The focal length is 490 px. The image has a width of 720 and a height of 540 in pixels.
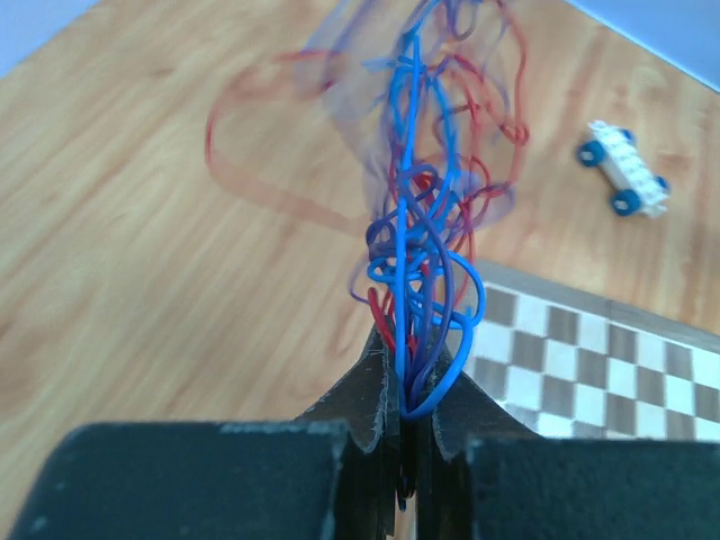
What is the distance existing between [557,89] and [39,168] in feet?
1.68

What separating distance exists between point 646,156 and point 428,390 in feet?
1.84

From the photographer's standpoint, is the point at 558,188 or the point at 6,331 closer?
the point at 6,331

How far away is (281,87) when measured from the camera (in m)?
0.47

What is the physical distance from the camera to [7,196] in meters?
0.39

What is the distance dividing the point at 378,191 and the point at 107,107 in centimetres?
23.7

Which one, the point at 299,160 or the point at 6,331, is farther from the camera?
the point at 299,160

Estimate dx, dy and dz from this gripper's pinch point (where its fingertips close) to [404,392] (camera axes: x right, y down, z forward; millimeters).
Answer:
(-7, 4, -56)

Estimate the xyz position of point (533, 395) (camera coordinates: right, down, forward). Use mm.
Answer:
(137, 99, 369)

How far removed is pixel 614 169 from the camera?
48.3cm

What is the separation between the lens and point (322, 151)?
0.45 meters

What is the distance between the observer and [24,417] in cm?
33.4

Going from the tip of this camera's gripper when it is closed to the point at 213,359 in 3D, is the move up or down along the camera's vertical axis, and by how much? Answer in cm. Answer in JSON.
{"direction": "down", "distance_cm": 4.6}

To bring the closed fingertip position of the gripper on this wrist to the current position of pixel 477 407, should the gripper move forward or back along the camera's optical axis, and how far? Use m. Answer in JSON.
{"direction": "back", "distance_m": 0.067}

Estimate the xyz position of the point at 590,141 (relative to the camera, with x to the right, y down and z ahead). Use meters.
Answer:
(0.258, -0.145, 0.520)

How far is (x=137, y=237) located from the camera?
0.39 meters

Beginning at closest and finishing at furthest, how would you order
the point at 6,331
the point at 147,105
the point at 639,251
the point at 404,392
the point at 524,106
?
the point at 404,392
the point at 6,331
the point at 147,105
the point at 639,251
the point at 524,106

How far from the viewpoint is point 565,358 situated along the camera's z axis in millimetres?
386

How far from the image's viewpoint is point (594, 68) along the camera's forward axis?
569 mm

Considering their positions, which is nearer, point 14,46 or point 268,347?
point 268,347

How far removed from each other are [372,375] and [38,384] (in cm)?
32.8

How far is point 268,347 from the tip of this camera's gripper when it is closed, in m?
0.25

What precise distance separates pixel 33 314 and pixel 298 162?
0.23 m

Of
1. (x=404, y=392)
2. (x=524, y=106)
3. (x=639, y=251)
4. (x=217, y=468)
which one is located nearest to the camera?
(x=217, y=468)

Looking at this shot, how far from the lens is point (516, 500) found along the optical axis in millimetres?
30

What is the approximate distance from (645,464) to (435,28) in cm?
58.8

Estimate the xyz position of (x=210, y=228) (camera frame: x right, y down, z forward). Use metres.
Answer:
(-0.118, -0.033, 0.405)
